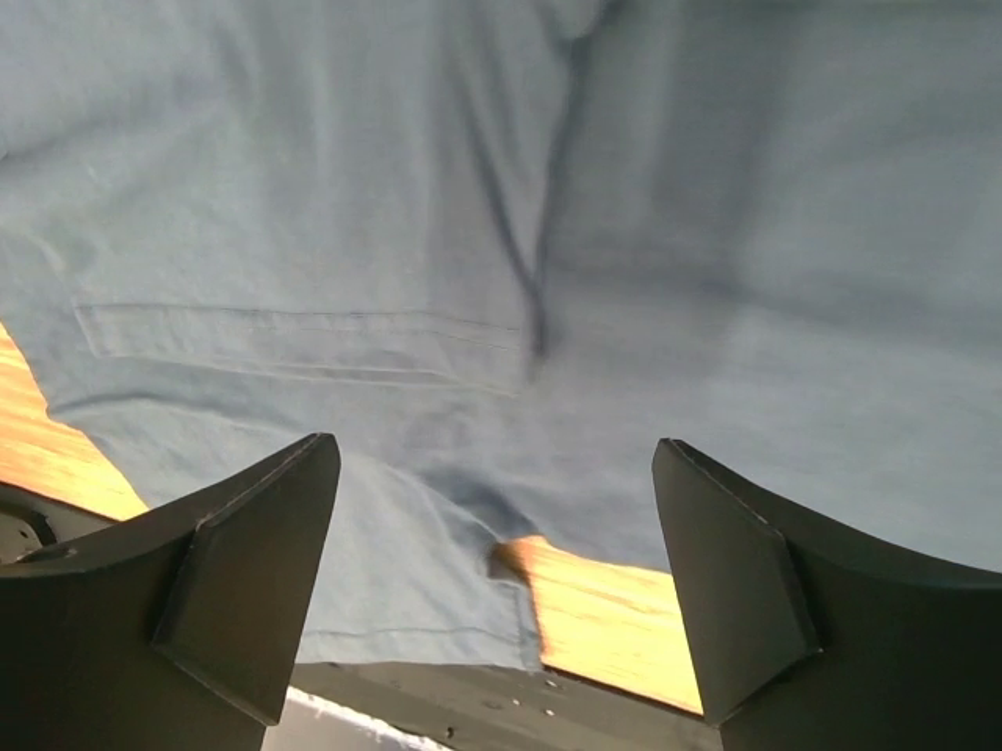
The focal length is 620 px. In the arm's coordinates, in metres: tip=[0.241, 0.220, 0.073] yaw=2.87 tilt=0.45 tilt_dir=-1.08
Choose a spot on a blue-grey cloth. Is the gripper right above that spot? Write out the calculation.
Blue-grey cloth: pixel (509, 243)
Spot straight below the gripper: (552, 339)
Gap right in the picture: about -0.014 m
Gap up in the picture: about 0.030 m
Picture right, in the arm's axes = (cos(yaw), sin(yaw)) = (cos(2.87), sin(2.87)) = (-0.963, 0.268)
Picture up, in the arm's axes = (-sin(yaw), cos(yaw)) = (-0.268, -0.963)
Move = gap right * picture right + gap up * picture up = -0.014 * (-0.963, 0.268) + 0.030 * (-0.268, -0.963) = (0.005, -0.033) m
New position = tip + move = (0.241, 0.220) + (0.005, -0.033) = (0.246, 0.187) m
Distance to move = sqrt(0.005^2 + (-0.033)^2) = 0.033 m
Lined up (within 0.02 m)? 0.033 >= 0.02, so no
